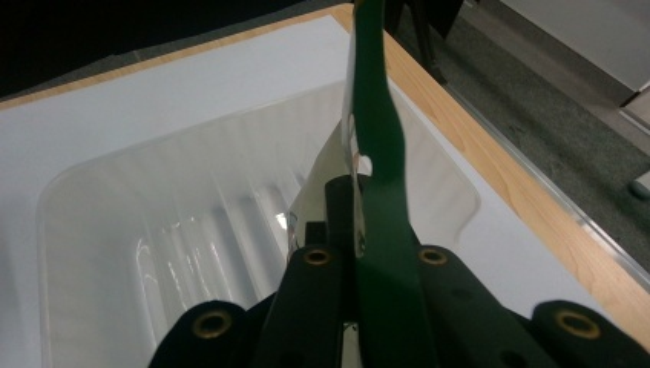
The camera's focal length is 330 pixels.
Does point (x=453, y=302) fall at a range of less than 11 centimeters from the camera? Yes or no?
Yes

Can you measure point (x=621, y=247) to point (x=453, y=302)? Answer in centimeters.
About 126.8 centimeters

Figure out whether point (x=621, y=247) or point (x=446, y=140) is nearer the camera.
Point (x=446, y=140)

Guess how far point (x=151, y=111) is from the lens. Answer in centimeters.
About 34.8 centimeters

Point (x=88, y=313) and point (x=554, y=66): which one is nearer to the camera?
Point (x=88, y=313)

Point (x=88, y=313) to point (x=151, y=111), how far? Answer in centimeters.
About 22.5 centimeters

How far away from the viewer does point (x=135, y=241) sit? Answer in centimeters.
About 26.1 centimeters

